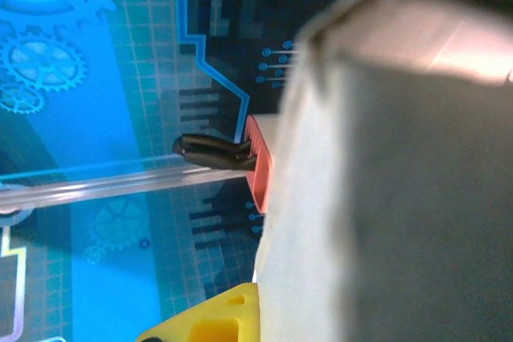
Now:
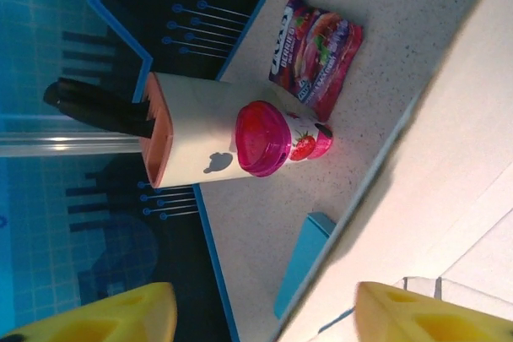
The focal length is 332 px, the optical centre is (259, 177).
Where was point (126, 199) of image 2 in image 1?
[237, 219]
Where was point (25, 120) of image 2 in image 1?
[156, 160]
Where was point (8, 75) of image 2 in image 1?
[144, 129]
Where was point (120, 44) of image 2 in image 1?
[222, 90]
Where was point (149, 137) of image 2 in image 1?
[253, 170]
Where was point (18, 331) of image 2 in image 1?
on the gripper
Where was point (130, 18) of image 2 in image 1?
[228, 68]
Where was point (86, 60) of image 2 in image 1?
[197, 107]
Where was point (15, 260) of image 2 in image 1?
[158, 274]
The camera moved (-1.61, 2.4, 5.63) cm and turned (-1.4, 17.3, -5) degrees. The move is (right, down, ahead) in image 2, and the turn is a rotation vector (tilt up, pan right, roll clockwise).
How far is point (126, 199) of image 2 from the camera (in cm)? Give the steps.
Match in image 1: (237, 219)
Lens distortion: small
Without the rotation = (237, 219) rotated by (1.4, -17.3, 5) degrees = (128, 207)
Parallax in y = 207 - 199 = 8 px, too small to triangulate
Depth ≈ 81.1 cm
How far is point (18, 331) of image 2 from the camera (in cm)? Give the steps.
Match in image 1: it moves with the camera, so can't triangulate
Depth ≈ 6.7 cm
